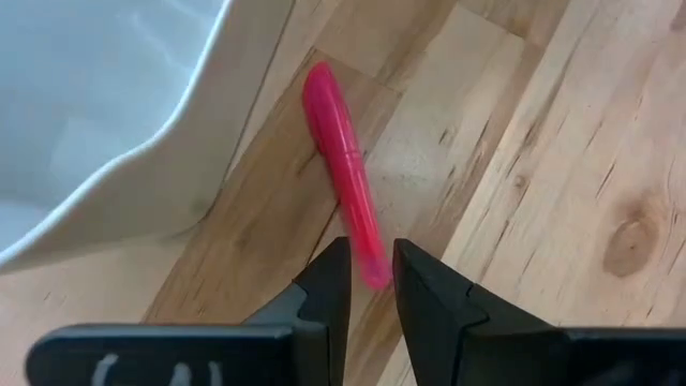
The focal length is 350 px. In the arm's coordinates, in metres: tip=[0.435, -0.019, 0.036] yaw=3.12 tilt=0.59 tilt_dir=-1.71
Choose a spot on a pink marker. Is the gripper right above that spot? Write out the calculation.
Pink marker: at (342, 161)
Where the gripper would land: (369, 259)
Error right in the picture: about -0.010 m
Error up in the picture: about 0.036 m
Picture right, in the arm's axes = (cos(yaw), sin(yaw)) = (cos(3.12), sin(3.12)) = (-1.000, 0.022)
Picture up, in the arm's axes = (-sin(yaw), cos(yaw)) = (-0.022, -1.000)
Move = error right * picture right + error up * picture up = -0.010 * (-1.000, 0.022) + 0.036 * (-0.022, -1.000) = (0.009, -0.036) m
Target = tip + move = (0.435, -0.019) + (0.009, -0.036) = (0.444, -0.055) m
Length of the move = sqrt(0.009^2 + (-0.036)^2) = 0.037 m
Lined up (within 0.02 m)? 0.037 >= 0.02, so no
